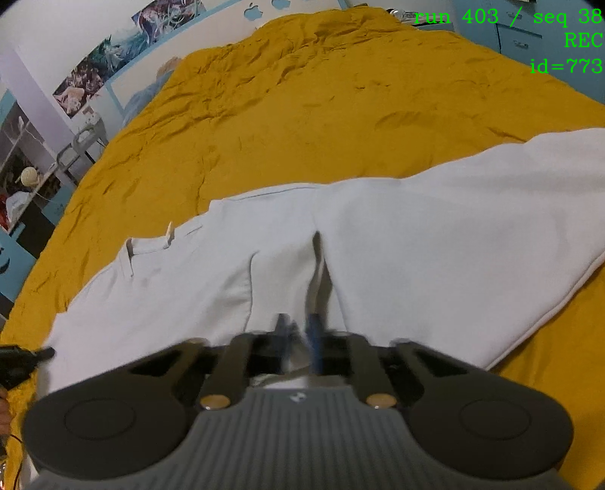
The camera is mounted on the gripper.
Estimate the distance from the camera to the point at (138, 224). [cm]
43.8 centimetres

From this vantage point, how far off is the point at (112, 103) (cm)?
144.3 centimetres

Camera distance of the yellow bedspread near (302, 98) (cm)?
47.8 centimetres

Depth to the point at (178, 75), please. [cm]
107.1 centimetres

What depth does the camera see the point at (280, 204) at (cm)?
27.6 centimetres

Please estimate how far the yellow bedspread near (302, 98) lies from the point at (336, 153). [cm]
26.1 centimetres

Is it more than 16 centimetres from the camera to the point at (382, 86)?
Yep

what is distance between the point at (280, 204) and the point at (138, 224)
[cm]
30.9 centimetres

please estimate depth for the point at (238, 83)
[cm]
91.1 centimetres

